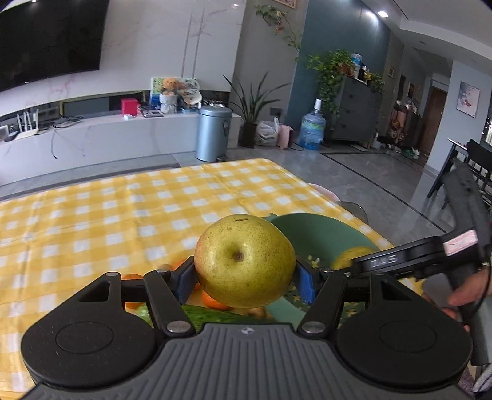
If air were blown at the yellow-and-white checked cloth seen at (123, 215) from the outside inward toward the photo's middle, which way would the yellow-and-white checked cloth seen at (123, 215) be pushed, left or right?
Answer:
right
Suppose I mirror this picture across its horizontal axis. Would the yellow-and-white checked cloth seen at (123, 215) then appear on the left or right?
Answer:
left
